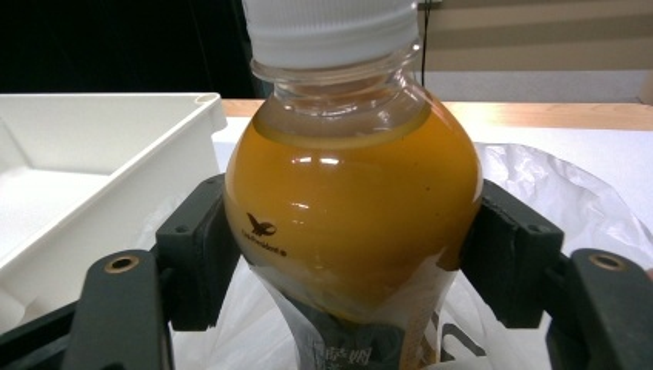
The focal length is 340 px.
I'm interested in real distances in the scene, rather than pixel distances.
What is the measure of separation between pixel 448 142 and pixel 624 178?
0.252 m

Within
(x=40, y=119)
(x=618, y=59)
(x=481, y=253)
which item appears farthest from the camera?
(x=618, y=59)

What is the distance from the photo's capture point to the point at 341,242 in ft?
0.204

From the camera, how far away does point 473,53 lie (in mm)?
1312

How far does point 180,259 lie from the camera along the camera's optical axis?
7.1 cm

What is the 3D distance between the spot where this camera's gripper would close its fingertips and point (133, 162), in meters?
0.136

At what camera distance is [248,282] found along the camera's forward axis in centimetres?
20.7

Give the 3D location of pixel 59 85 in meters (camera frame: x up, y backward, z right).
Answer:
(0.346, -1.160, -0.931)

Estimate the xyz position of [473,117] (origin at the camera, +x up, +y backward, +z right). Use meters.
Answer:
(0.075, -0.374, 0.165)

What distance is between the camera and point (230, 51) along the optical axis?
1377mm

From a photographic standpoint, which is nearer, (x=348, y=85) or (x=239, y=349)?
(x=348, y=85)

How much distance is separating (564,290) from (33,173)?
0.473 meters

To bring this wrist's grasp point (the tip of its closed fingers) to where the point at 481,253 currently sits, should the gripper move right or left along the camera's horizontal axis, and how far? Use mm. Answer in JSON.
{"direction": "right", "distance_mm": 31}

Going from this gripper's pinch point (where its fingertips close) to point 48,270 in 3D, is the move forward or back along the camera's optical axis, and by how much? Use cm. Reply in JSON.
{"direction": "forward", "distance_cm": 3.4}

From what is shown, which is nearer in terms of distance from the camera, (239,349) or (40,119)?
(239,349)

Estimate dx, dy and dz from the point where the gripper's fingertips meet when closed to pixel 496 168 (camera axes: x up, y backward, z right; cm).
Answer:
(1.9, -15.1, 12.6)

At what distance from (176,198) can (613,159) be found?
0.325m

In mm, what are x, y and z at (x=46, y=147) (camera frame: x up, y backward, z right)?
(39, -347, -291)

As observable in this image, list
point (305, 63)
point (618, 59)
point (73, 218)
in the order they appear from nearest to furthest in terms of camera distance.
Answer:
point (305, 63) → point (73, 218) → point (618, 59)

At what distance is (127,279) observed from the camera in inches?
2.42

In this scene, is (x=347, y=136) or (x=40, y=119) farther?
(x=40, y=119)

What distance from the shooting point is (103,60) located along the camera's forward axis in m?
1.279

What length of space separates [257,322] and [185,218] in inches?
5.03

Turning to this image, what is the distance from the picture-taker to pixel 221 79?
1.399 meters

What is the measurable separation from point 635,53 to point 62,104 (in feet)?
5.334

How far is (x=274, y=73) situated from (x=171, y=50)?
1481 millimetres

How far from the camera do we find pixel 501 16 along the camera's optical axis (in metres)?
1.213
